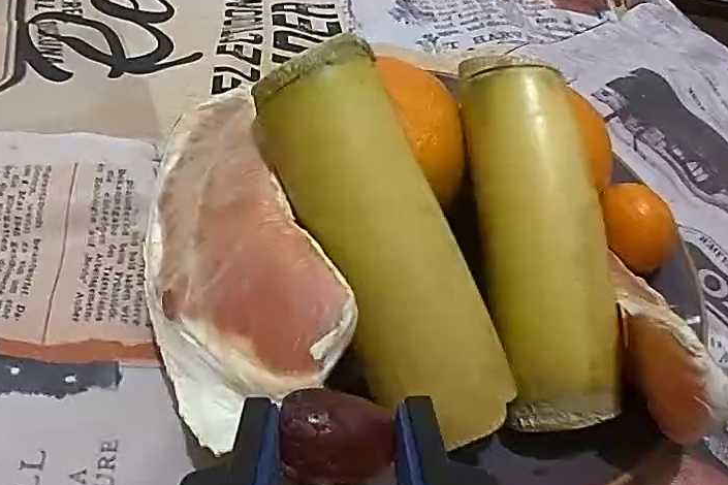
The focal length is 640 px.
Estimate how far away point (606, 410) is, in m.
0.161
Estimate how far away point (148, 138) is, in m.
0.241
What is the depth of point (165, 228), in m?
0.176
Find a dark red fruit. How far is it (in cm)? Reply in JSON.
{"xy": [331, 437], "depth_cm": 11.1}
